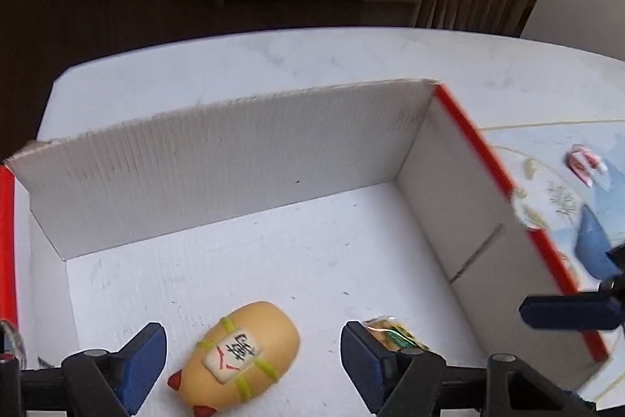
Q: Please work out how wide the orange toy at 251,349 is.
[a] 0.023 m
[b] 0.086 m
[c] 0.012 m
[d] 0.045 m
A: [d] 0.045 m
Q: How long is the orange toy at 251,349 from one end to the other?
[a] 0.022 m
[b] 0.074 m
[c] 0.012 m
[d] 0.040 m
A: [b] 0.074 m
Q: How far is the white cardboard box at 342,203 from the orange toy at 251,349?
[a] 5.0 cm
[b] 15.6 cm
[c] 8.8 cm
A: [b] 15.6 cm
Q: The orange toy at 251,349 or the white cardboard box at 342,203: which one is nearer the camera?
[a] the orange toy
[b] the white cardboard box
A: [a] the orange toy
